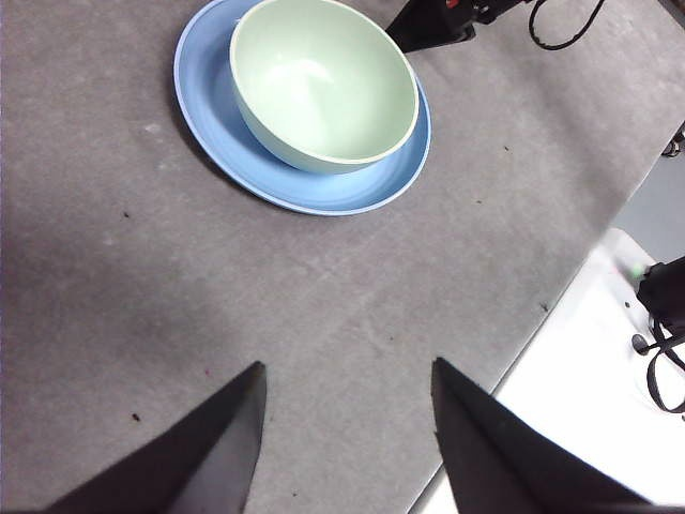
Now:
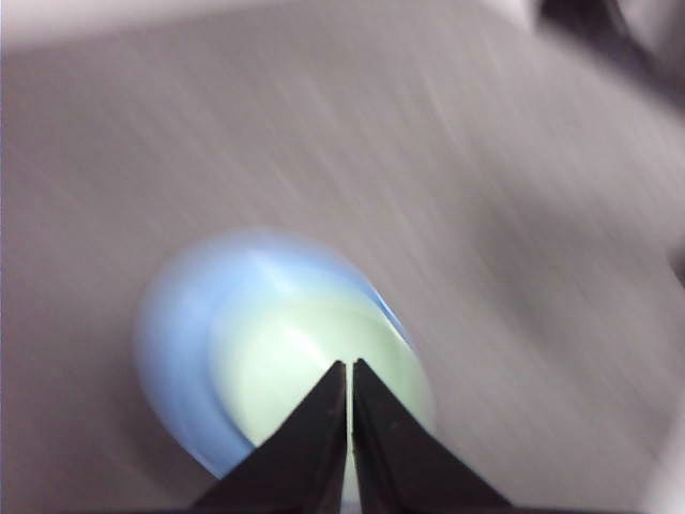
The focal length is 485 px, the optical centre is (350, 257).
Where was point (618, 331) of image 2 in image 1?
[536, 192]
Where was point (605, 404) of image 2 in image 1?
[513, 265]
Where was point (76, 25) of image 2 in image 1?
out of view
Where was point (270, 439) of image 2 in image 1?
on the gripper
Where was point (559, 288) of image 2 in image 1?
[484, 141]
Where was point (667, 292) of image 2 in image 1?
[588, 155]
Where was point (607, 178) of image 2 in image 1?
[550, 21]
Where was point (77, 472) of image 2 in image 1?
out of view
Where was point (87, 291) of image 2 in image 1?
out of view
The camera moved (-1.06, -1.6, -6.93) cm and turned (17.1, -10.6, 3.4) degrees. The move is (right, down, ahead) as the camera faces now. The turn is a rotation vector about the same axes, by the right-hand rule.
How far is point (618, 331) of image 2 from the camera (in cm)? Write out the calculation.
In image 1: (536, 192)
Lens distortion: small
With the camera's turn undone = (536, 192) rotated by (-17.1, 10.6, -3.4) degrees = (649, 324)
Parallax in x = 649 - 618 = 31 px
Pixels from centre = 649 - 350 = 299 px
Depth = (focal length * move right - pixels from centre * move ahead) / parallax = (485 * (-1.06) - 299 * (-6.93)) / 31 = (-514.1 - (-2072.07)) / 31 = 1557.97 / 31 = 50.3 cm
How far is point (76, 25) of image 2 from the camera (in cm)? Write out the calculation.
In image 1: out of view, so can't triangulate
Estimated depth: about 62.0 cm
